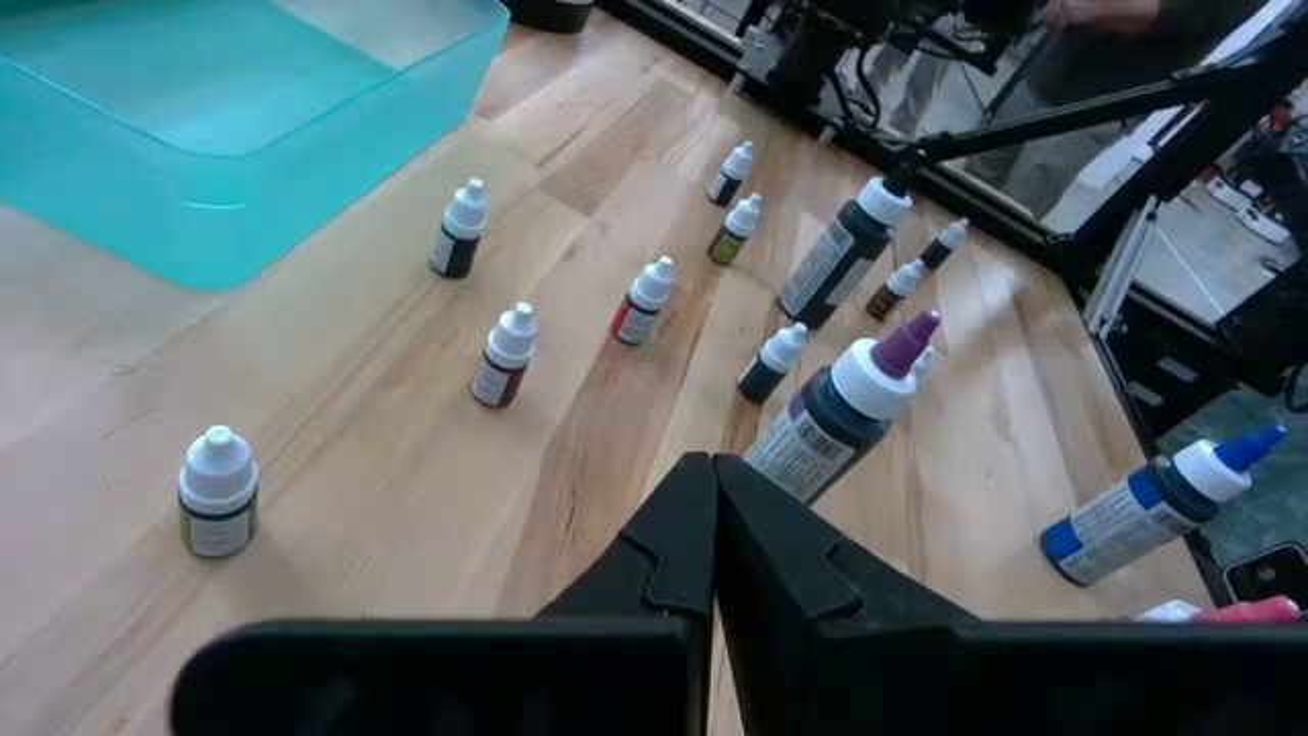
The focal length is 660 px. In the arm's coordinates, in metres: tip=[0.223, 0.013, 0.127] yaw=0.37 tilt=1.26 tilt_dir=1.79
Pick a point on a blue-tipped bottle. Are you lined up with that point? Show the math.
Blue-tipped bottle: pixel (1170, 497)
Spot straight below the gripper: below the picture
Gap right in the picture ~ 0.278 m
Gap up in the picture ~ 0.131 m
Picture right, in the arm's axes = (cos(yaw), sin(yaw)) = (cos(0.37), sin(0.37)) = (0.932, 0.362)
Picture up, in the arm's axes = (-sin(yaw), cos(yaw)) = (-0.362, 0.932)
Move = gap right * picture right + gap up * picture up = 0.278 * (0.932, 0.362) + 0.131 * (-0.362, 0.932) = (0.212, 0.223) m
New position = tip + move = (0.223, 0.013) + (0.212, 0.223) = (0.435, 0.236) m
Distance to move = sqrt(0.212**2 + 0.223**2) = 0.308 m
Lined up (within 0.02 m)? 0.308 >= 0.02, so no
